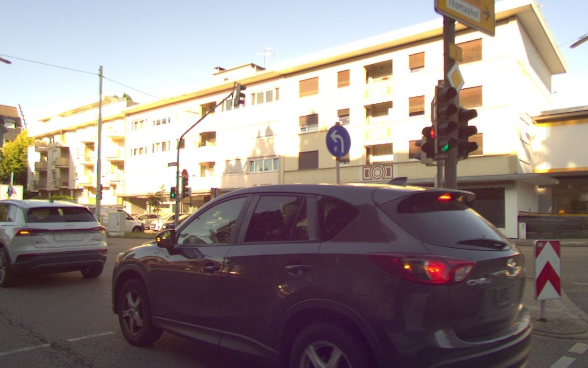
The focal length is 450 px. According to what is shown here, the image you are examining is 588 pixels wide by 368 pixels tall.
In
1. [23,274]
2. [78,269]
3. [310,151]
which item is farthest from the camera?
[310,151]

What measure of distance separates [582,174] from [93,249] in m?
27.8

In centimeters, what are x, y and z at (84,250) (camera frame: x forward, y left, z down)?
(831, 394, 121)

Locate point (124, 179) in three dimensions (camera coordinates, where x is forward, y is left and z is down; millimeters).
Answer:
(49311, 18774, -452)

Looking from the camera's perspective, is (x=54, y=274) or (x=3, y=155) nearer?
(x=54, y=274)

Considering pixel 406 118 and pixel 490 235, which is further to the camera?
pixel 406 118

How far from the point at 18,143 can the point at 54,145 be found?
41.8 ft

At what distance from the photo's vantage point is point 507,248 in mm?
2775

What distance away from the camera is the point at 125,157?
1954 inches

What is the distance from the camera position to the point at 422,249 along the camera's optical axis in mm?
2596

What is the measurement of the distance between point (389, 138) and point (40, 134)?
54.4m

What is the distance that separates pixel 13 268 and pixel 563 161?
29.2 meters

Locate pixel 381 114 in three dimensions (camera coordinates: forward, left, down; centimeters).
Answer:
(3214, -625, -481)

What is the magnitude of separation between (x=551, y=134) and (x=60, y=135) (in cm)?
5722

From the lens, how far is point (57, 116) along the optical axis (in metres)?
62.5

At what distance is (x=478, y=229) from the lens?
294cm

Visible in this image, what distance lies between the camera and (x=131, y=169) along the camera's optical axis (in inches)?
1925

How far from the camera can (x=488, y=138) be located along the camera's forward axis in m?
26.2

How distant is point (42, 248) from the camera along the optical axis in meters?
7.83

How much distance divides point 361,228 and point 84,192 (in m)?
57.6

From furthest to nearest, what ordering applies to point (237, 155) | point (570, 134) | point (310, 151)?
point (237, 155) > point (310, 151) > point (570, 134)

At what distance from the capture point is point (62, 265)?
7.97m

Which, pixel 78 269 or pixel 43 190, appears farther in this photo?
pixel 43 190
